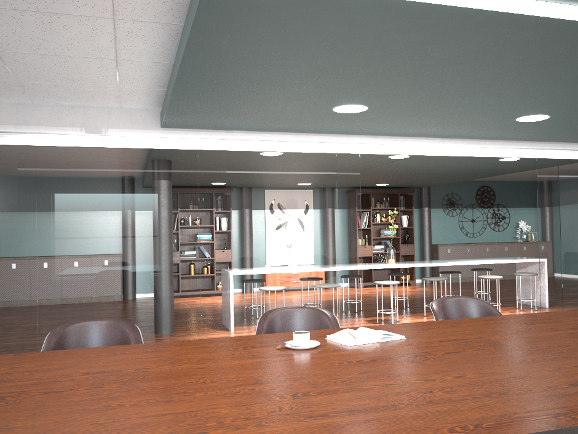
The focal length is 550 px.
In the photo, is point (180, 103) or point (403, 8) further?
point (180, 103)

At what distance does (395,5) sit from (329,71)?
0.89 m

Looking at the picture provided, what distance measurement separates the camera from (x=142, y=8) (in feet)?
8.25

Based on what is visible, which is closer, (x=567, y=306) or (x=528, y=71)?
(x=528, y=71)

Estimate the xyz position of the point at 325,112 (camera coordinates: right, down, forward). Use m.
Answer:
(0.27, -0.77, 4.04)

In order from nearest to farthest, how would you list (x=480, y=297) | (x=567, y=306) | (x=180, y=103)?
1. (x=180, y=103)
2. (x=567, y=306)
3. (x=480, y=297)

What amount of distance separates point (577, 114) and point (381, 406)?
3744mm

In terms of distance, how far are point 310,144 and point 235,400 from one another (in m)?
3.70

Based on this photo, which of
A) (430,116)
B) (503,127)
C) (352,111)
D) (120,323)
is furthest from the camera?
(503,127)

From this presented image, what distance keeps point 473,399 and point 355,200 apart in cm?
374

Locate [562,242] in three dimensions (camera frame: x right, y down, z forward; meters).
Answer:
(2.92, 0.27, 5.76)

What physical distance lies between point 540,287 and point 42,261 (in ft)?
15.7

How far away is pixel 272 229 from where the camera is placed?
16.0 feet

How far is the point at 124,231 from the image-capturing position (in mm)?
4511

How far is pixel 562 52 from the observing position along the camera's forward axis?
2727mm

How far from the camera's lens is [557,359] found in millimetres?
1843

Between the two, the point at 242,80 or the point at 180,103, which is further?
the point at 180,103

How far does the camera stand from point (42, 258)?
171 inches

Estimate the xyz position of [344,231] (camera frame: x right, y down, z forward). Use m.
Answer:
(0.52, 0.14, 5.07)

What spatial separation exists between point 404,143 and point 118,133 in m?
2.58

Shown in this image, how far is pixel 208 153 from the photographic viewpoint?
4.72 metres

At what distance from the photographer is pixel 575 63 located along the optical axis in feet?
9.57

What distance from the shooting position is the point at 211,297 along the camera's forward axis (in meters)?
4.69
